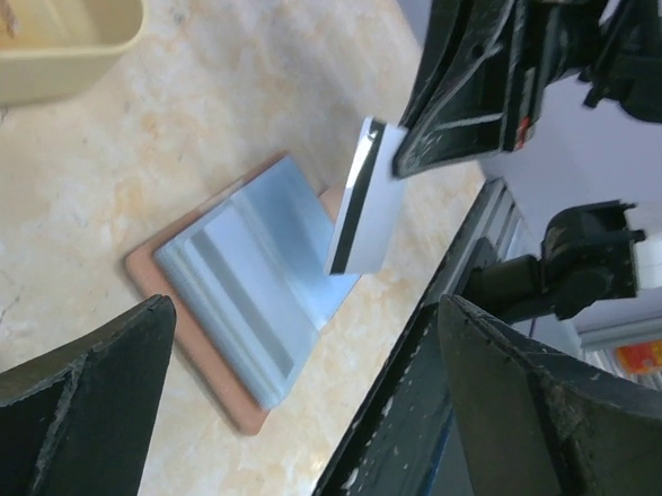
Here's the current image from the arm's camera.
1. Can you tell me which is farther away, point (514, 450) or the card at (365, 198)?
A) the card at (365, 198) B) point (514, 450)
A
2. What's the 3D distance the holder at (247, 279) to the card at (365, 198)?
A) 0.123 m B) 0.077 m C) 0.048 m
B
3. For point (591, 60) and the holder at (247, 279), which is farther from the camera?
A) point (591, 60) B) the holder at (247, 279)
A
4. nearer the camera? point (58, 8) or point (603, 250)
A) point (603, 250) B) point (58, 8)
B
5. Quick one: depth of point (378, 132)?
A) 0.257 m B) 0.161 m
A
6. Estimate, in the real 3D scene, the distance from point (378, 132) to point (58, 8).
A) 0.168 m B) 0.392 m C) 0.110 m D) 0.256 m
A
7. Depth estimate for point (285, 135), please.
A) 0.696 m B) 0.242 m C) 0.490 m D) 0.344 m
D
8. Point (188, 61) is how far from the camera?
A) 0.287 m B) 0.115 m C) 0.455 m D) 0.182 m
A
